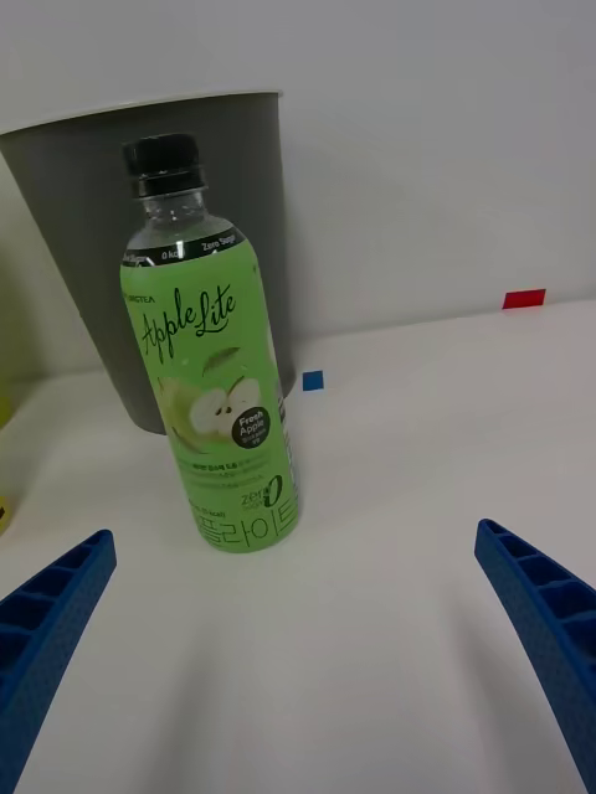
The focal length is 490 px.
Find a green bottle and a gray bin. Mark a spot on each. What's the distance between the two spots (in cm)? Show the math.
Green bottle: pixel (195, 302), depth ≈ 20.1 cm
Gray bin: pixel (77, 186), depth ≈ 29.2 cm
Offset across the image ≈ 12.7 cm
Depth offset = 29.2 − 20.1 = 9.1 cm
Distance = √(offset across the image² + depth offset²) = √(12.7² + 9.1²) = 15.6 cm
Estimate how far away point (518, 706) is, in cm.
18.2
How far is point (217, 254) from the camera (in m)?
0.200
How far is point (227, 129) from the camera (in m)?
0.295
